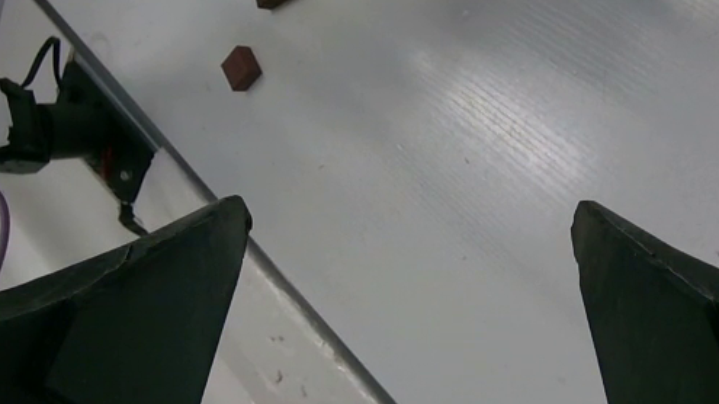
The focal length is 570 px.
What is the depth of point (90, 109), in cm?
62.4
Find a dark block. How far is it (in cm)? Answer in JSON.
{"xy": [240, 69], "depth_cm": 50.0}
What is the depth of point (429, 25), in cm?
40.4
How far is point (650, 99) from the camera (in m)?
0.323
